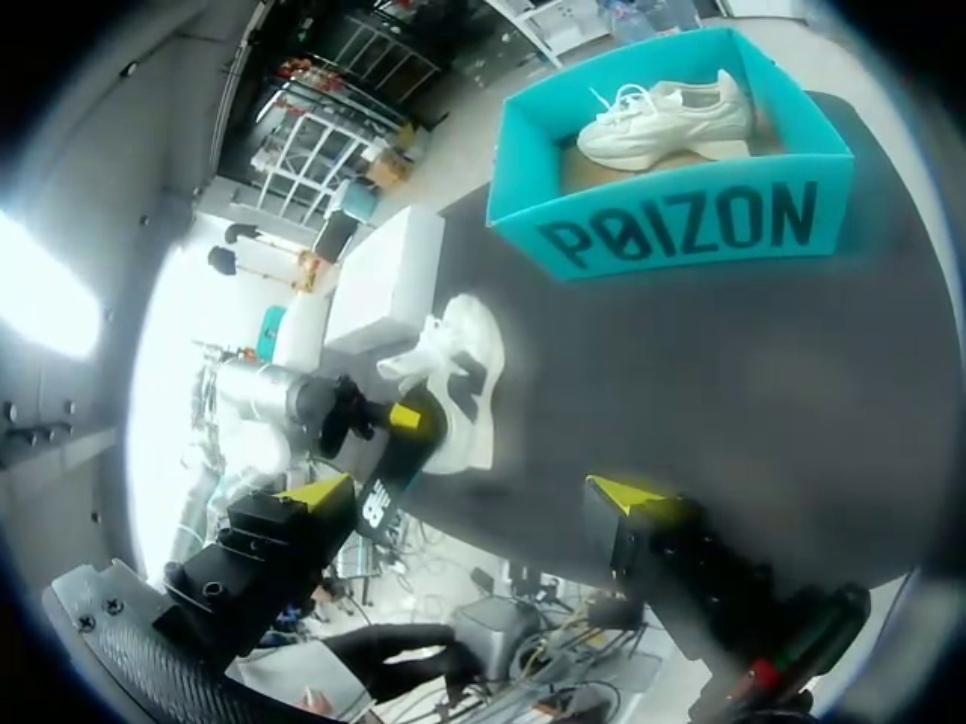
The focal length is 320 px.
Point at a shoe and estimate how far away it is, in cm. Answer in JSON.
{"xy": [458, 355], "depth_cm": 46.5}
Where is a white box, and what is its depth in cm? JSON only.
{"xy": [387, 279], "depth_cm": 62.3}
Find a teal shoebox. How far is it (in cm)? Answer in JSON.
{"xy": [696, 214], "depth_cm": 22.2}
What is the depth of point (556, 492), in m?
0.377
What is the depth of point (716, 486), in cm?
24.1
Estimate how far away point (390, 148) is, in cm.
274.7
